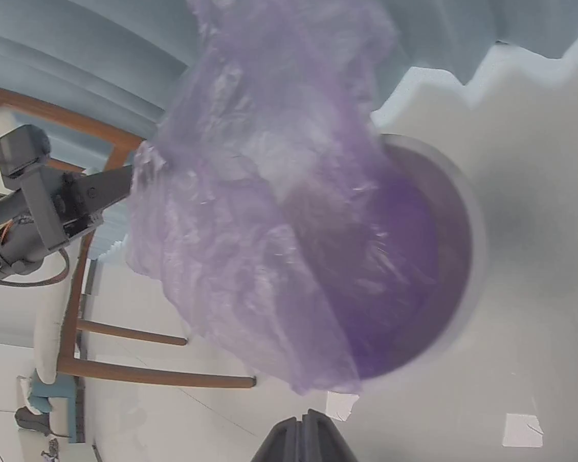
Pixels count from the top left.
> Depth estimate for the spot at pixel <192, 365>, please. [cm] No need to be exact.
around 76 cm
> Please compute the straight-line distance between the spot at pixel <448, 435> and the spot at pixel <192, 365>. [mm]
around 759 mm
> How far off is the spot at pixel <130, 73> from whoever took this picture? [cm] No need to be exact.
around 50 cm
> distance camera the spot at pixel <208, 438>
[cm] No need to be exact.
around 61 cm
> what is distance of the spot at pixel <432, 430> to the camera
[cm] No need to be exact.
around 27 cm
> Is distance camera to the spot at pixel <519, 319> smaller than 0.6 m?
yes
